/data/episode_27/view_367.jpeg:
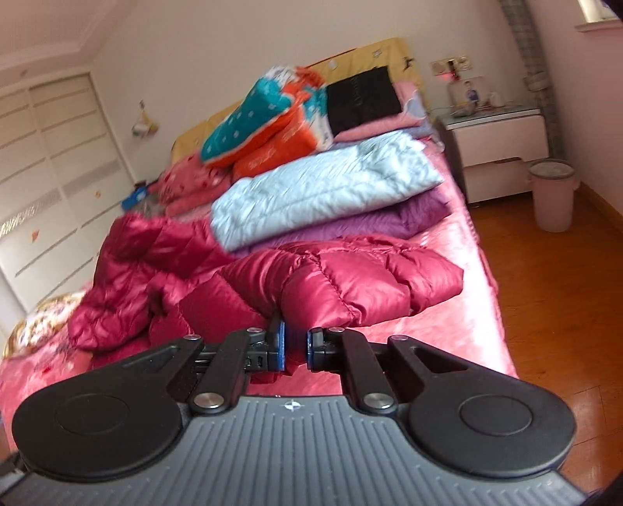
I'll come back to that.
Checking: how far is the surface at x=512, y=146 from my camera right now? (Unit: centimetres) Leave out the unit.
97.2
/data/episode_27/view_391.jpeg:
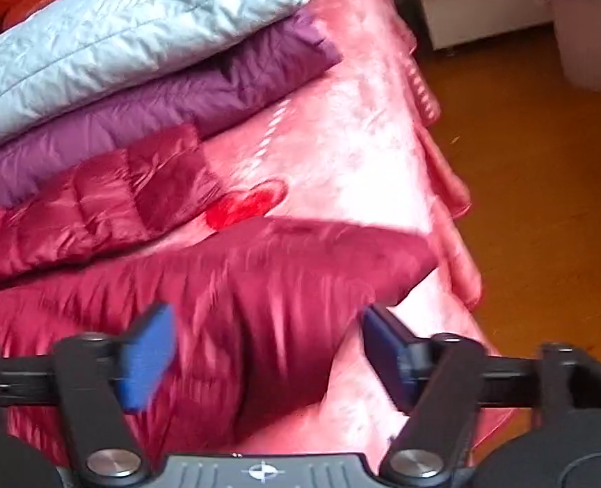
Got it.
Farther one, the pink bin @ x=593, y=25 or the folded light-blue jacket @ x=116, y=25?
pink bin
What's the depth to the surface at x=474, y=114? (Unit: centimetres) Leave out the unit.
118.0
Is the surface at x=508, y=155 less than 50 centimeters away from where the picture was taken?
no
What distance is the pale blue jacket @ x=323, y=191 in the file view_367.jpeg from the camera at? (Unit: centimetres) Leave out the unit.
41.4
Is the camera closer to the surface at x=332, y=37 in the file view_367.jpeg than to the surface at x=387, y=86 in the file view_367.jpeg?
no
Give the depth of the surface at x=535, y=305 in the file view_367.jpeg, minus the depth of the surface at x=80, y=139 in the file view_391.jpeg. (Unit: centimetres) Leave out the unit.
34.3
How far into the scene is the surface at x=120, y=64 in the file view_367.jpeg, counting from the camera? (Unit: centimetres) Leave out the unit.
165.7
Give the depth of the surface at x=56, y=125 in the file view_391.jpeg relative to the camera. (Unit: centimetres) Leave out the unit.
37.1
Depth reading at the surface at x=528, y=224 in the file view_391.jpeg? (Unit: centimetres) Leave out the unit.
87.5
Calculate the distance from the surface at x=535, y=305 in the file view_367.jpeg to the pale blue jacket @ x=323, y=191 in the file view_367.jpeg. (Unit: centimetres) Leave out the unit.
82.3
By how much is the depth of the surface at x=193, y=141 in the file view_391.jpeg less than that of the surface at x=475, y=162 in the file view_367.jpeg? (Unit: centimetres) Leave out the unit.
74.4
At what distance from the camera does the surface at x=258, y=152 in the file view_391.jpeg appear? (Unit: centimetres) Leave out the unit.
35.3
